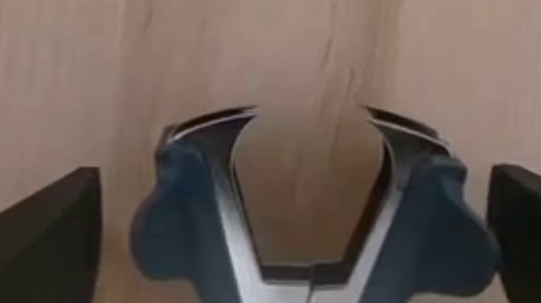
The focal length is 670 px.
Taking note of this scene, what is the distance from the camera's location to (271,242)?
12.3 cm

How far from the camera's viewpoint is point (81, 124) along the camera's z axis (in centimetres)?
12.2

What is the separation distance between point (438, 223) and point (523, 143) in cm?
3.8

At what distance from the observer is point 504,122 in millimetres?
126

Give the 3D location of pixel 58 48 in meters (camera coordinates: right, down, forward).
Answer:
(-0.040, -0.019, 0.122)

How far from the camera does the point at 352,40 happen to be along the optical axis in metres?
0.124

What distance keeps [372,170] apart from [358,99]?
0.043ft

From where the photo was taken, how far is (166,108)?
0.402 ft

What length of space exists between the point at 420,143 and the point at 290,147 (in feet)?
0.096

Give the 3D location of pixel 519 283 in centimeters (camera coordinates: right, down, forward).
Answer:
(3.6, 1.9, 10.0)

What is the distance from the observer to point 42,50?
121 mm

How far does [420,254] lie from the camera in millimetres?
99

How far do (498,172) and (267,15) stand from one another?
4.9cm

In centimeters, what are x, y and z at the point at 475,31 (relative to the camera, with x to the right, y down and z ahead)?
(3.8, -2.3, 12.5)

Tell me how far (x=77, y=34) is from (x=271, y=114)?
39 mm

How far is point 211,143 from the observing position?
100mm

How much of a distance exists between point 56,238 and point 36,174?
0.044m

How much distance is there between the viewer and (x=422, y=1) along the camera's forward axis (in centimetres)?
12.4
